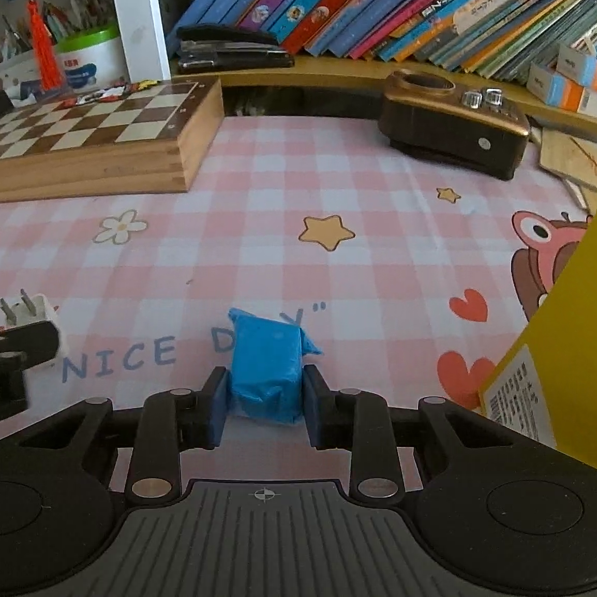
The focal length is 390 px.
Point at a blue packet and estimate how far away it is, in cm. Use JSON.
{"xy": [268, 370], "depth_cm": 13.1}
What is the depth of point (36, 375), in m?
0.18
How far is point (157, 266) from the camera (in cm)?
23.0
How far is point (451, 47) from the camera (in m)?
0.37
